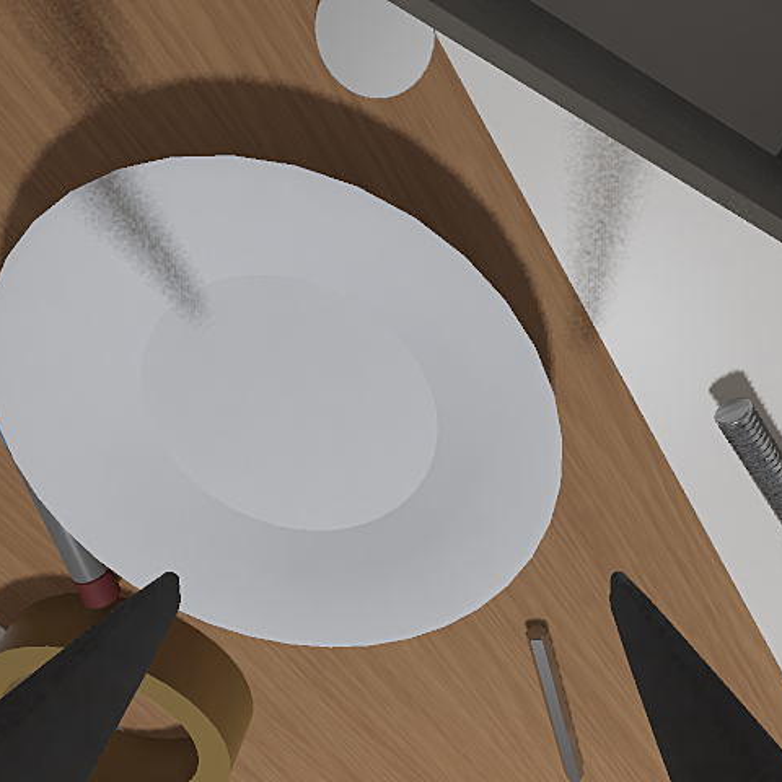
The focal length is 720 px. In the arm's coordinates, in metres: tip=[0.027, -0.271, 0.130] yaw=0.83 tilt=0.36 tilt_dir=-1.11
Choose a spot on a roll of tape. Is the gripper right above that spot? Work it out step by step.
Roll of tape: at (171, 681)
Spot straight below the gripper: (434, 427)
Error right in the image ≈ -0.089 m
Error up in the image ≈ -0.102 m
Image right, in the arm's axes = (cos(yaw), sin(yaw)) = (cos(0.83), sin(0.83)) = (0.675, 0.738)
Image up, in the arm's axes = (-sin(yaw), cos(yaw)) = (-0.738, 0.675)
Move = error right · image right + error up · image up = -0.089 · (0.675, 0.738) + (-0.102) · (-0.738, 0.675) = (0.015, -0.135) m
New position = tip + move = (0.027, -0.271) + (0.015, -0.135) = (0.042, -0.406) m
Length of the move = √(0.015² + (-0.135)²) = 0.136 m
Lined up (within 0.02 m)? 0.136 ≥ 0.02, so no
